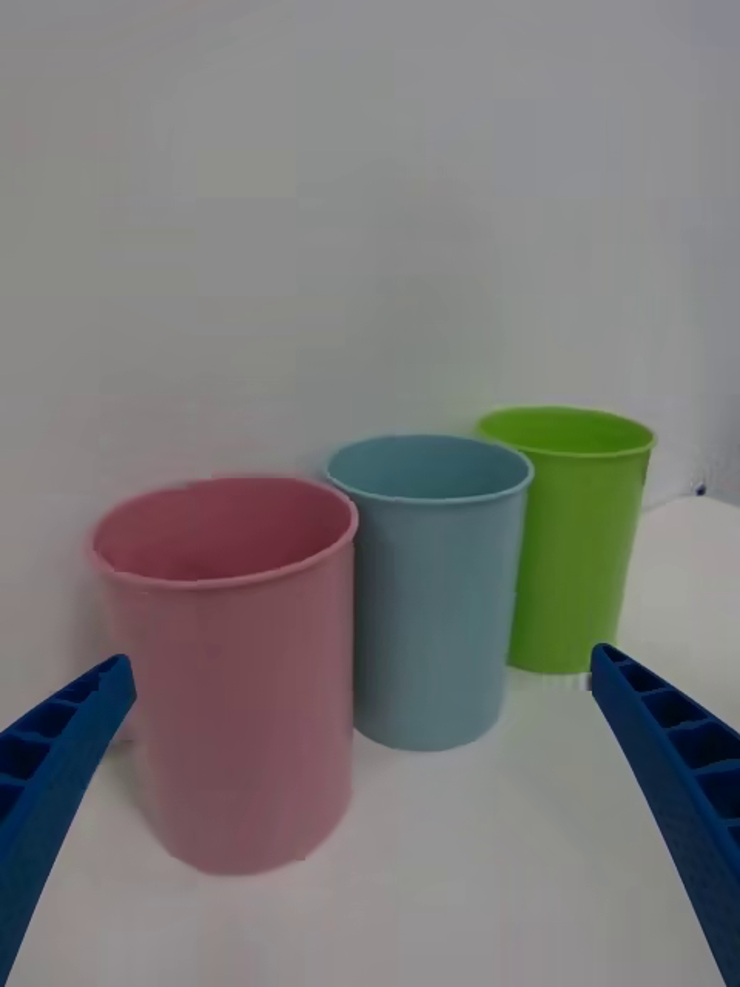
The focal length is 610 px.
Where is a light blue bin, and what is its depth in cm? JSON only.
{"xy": [438, 543], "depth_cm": 41.6}
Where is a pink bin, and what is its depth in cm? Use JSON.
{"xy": [238, 633], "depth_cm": 32.2}
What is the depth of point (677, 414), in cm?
85.8
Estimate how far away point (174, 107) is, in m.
0.380
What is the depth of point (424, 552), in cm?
41.9
